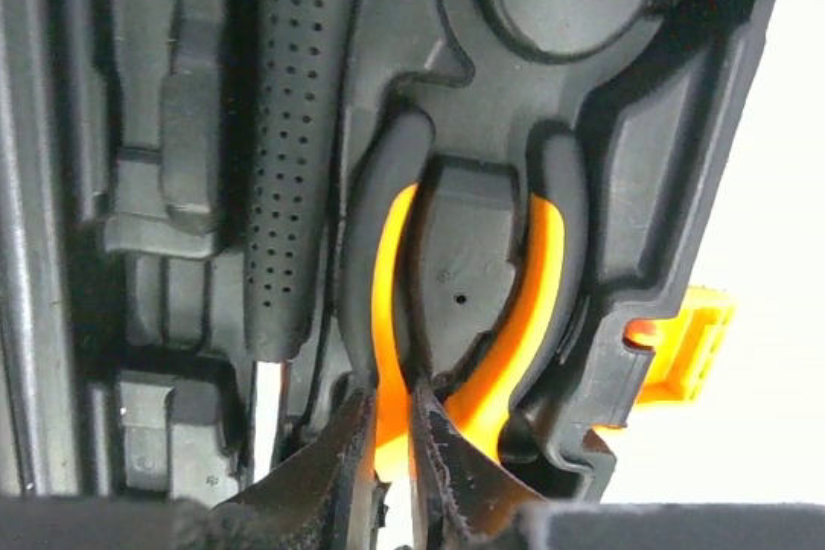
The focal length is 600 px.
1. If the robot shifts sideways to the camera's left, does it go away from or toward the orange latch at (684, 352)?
away from
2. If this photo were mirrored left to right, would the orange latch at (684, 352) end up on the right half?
no
